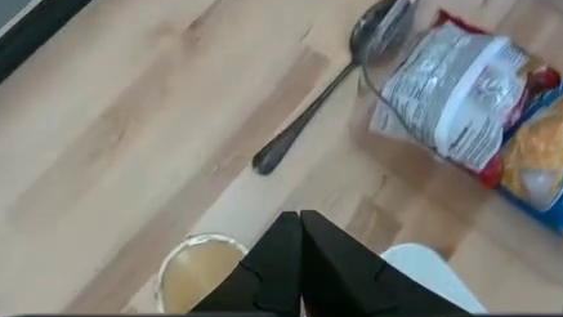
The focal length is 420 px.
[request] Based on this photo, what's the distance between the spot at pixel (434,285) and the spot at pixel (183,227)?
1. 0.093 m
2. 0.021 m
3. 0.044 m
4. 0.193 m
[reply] 4.
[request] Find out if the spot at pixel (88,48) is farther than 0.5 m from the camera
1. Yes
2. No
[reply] 2.
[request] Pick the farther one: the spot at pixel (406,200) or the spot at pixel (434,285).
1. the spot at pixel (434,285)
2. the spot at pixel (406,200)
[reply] 2.
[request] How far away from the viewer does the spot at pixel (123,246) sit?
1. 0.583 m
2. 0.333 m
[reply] 2.
